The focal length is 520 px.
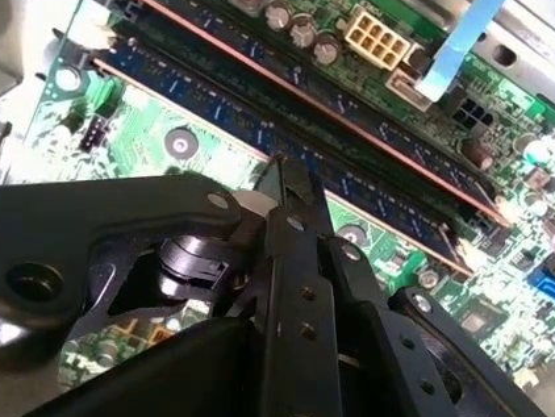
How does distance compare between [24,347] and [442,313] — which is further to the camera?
[442,313]

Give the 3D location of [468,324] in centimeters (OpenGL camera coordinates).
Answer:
(8.4, -5.1, -22.7)

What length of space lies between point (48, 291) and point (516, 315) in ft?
0.687

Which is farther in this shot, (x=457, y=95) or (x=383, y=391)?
(x=457, y=95)

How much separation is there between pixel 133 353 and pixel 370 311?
0.169 m

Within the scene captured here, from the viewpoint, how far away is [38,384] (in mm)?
66

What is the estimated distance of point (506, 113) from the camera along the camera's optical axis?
0.599 feet

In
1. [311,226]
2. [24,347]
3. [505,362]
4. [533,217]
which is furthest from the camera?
[505,362]

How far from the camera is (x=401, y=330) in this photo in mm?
95

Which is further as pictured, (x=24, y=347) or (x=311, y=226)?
(x=311, y=226)

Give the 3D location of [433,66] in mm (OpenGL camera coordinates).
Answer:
(46, 42, -154)

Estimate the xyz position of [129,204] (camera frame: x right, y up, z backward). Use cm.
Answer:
(-2.7, 0.1, -9.4)

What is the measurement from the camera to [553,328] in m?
0.230

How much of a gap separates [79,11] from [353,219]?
11.9cm

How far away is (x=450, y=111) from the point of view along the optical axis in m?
0.176

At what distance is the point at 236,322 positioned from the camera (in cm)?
8.7

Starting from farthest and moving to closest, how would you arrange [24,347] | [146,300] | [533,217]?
1. [533,217]
2. [146,300]
3. [24,347]

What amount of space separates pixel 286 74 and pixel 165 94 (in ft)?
0.116

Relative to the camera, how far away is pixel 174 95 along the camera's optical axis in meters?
0.150

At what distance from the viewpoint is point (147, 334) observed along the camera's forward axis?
0.750 feet

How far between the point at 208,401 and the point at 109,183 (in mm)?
47

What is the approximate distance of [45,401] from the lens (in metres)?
0.065

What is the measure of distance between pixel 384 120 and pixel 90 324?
12.0 cm
